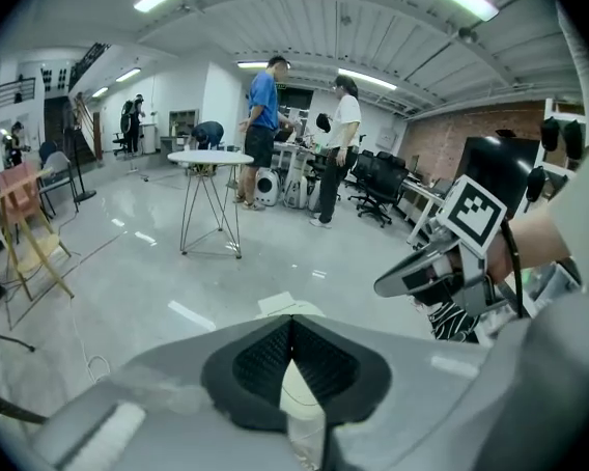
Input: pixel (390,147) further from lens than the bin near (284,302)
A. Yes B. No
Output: A. Yes
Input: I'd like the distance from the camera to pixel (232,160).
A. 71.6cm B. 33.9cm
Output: A. 71.6cm
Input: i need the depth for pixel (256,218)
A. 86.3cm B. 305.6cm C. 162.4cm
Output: C. 162.4cm
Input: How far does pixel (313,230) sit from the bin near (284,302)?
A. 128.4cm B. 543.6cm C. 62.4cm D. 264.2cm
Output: A. 128.4cm
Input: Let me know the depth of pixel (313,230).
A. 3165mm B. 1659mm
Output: B. 1659mm
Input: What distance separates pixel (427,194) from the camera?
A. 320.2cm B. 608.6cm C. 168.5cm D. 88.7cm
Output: C. 168.5cm
